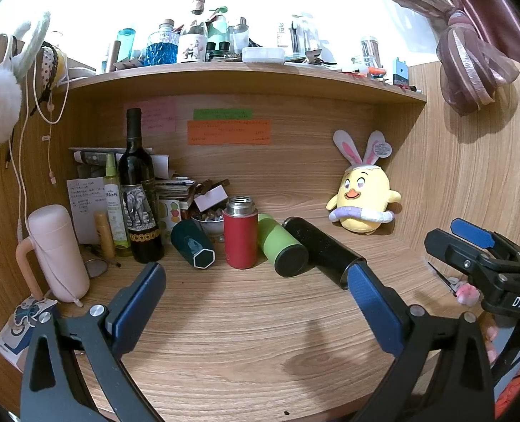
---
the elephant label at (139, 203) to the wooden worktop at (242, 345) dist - 11 in.
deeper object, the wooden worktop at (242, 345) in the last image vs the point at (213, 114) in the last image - The point at (213, 114) in the last image.
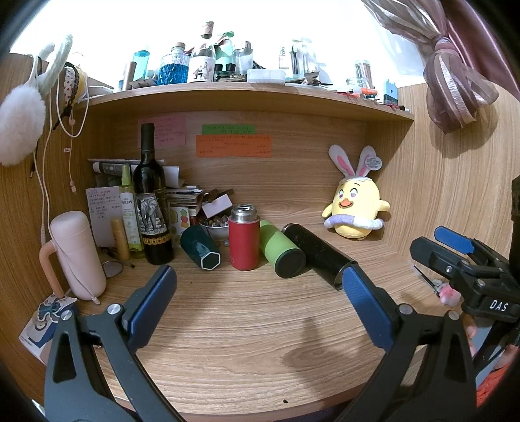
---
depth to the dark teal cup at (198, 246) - 15 in.
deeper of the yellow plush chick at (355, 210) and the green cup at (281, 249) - The yellow plush chick.
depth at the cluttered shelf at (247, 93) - 13 in.
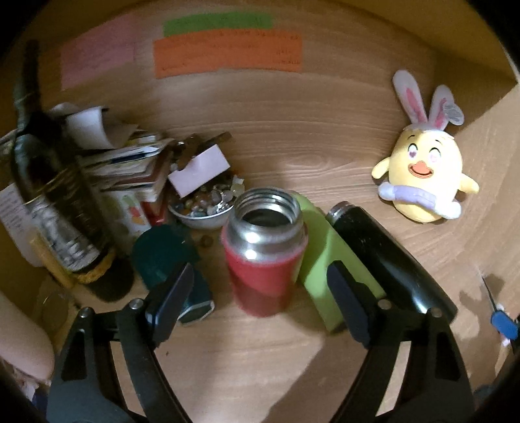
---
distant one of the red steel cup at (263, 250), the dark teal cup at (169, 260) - The dark teal cup.
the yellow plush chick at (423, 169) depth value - 10 in.
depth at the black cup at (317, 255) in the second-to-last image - 15 in.
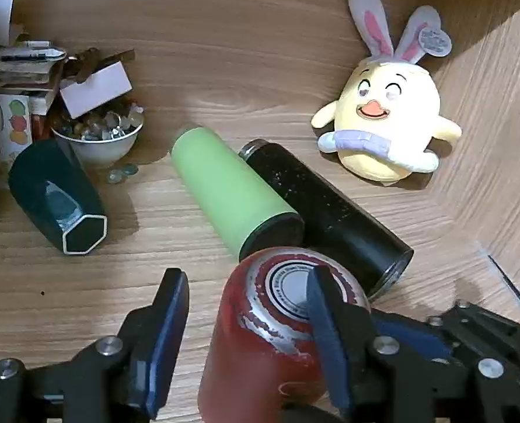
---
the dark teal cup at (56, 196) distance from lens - 10 in.
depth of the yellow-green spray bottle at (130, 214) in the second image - 15 in.
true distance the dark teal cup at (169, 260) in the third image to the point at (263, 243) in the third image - 4 in.
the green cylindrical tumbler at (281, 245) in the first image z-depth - 15 in.
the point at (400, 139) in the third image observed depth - 12 in.
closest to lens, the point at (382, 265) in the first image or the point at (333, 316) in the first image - The point at (333, 316) in the first image.
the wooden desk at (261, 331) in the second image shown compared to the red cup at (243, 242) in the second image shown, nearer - The wooden desk.
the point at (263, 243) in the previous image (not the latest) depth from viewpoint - 5 in.
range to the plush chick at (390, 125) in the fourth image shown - 17 in.
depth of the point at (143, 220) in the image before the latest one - 8 in.
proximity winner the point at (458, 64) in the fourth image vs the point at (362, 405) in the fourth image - The point at (362, 405) in the fourth image.
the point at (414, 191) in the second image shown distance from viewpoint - 15 in.
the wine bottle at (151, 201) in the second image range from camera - 14 in.
